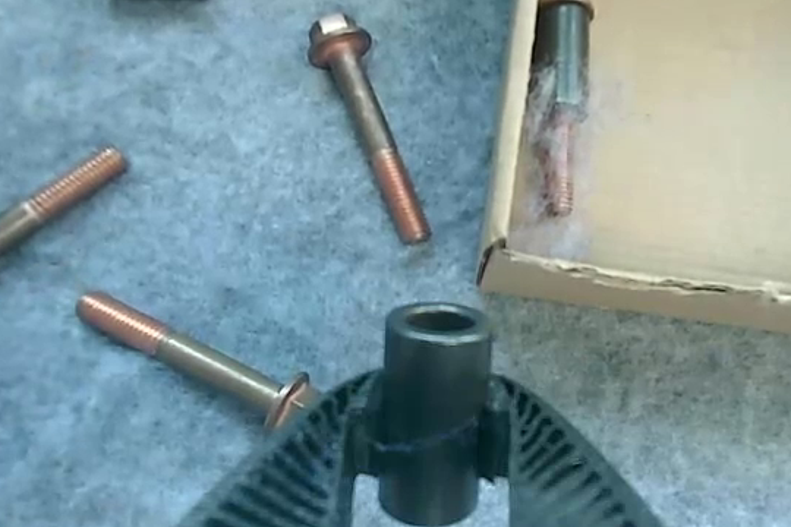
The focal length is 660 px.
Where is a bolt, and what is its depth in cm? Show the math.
Location: (340, 43)
Endpoints: (324, 17), (425, 217)
Size in pixels = sqrt((425 - 324)^2 + (217 - 17)^2) = 224 px
Real size: about 6.8 cm
Depth = focal length * real size / size in pixels = 660 * 6.8 / 224 = 20.0 cm
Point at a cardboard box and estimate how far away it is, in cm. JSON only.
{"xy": [750, 172], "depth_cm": 21.5}
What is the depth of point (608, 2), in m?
0.227
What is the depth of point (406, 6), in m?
0.223
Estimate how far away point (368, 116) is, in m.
0.203
